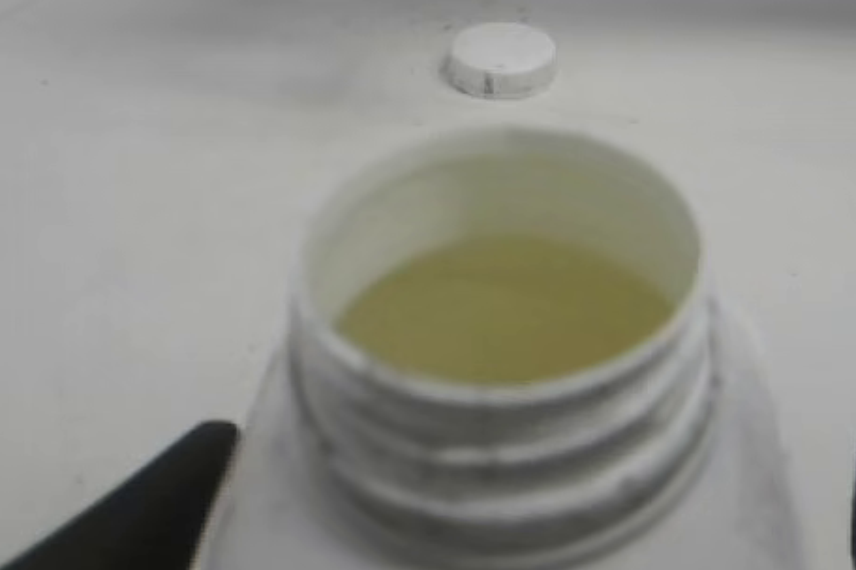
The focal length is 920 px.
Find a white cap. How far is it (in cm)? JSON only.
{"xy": [500, 60], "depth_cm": 33.1}
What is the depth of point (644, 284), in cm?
25.1
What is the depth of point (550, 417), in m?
0.201
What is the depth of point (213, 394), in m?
0.216
